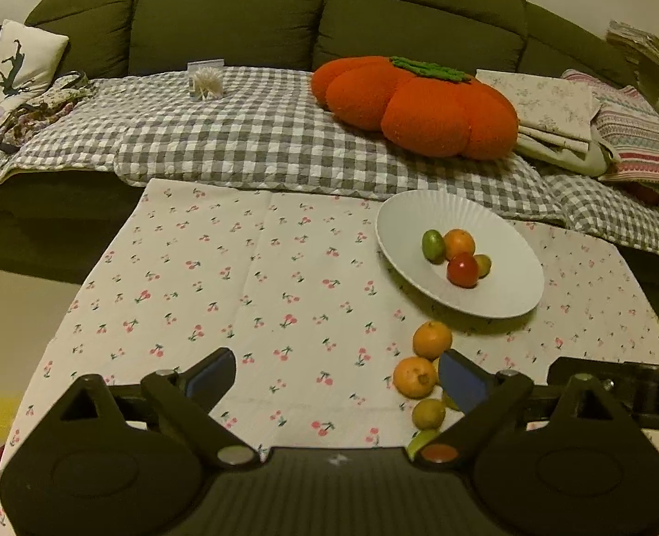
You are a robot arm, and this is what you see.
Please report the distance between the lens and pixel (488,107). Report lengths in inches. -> It's roughly 17.9 inches from the lens.
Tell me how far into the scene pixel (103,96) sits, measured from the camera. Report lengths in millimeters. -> Approximately 661 millimeters.
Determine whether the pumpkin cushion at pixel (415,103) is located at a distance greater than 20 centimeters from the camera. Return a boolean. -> true
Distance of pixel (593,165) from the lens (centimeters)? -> About 56.1 centimeters.
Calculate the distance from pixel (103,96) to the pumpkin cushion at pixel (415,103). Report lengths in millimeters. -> Roughly 761 millimeters.
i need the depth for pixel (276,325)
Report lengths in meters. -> Around 0.318 meters.
